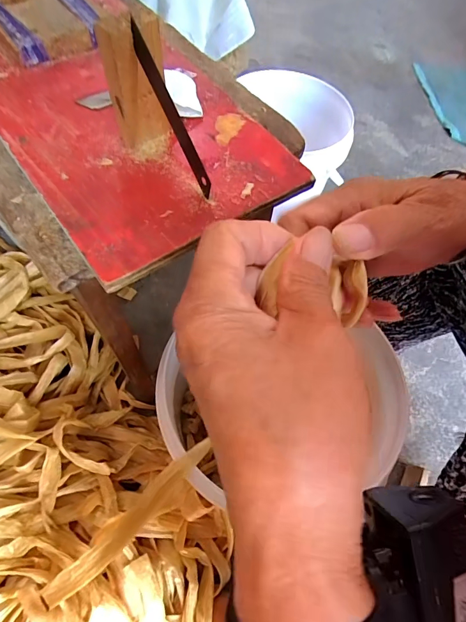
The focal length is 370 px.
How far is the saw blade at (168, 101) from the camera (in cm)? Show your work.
Endpoints: (130, 27), (210, 192)
True size ≈ 11.2 cm
Size in pixels = sqrt((210 - 130)^2 + (192 - 27)^2) = 183 px
Distance = focal length * true size / size in pixels = 370 * 11.2 / 183 = 22.6 cm
